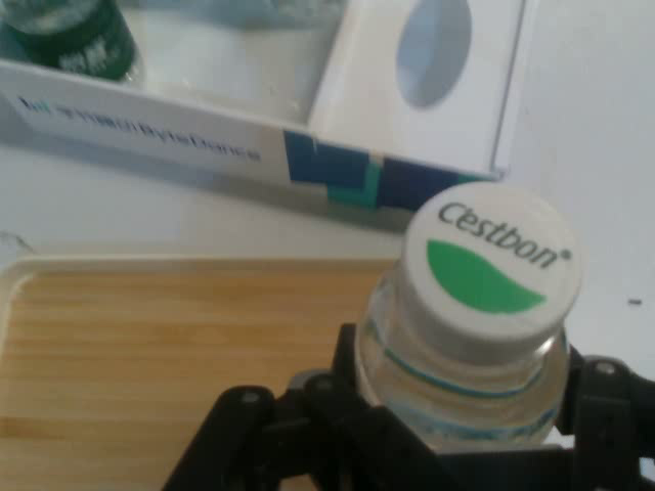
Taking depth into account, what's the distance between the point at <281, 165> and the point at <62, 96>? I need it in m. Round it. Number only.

0.13

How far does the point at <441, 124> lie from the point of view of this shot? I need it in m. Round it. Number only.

0.33

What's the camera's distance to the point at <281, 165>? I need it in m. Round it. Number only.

0.37

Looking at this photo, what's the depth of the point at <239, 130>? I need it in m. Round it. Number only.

0.34

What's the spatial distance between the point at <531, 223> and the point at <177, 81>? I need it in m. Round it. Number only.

0.35

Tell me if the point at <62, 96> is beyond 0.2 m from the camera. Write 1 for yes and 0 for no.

1

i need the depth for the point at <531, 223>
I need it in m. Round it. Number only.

0.12

